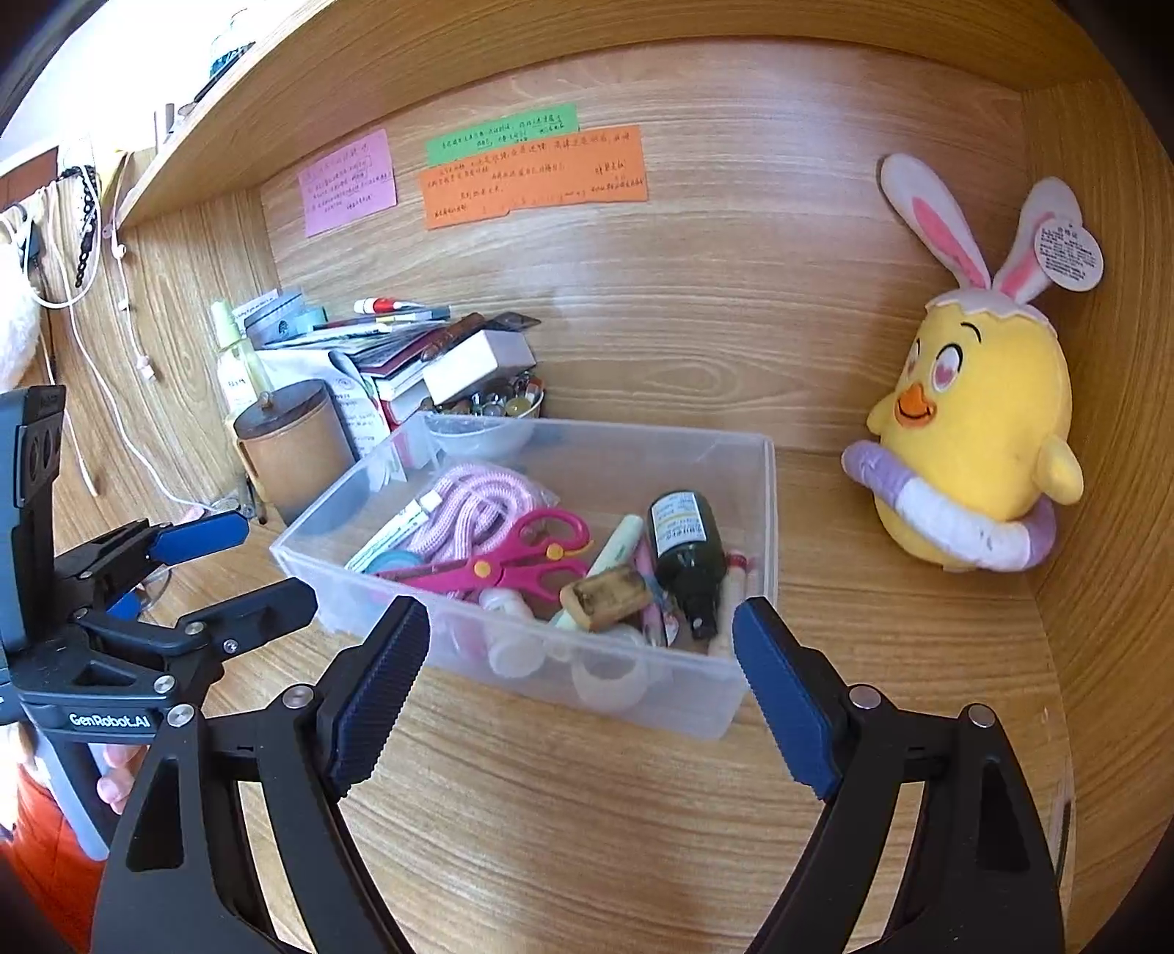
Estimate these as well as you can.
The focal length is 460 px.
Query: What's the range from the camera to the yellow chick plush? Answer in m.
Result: 0.172
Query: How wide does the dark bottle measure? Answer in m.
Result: 0.038
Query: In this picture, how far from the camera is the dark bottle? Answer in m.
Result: 0.236
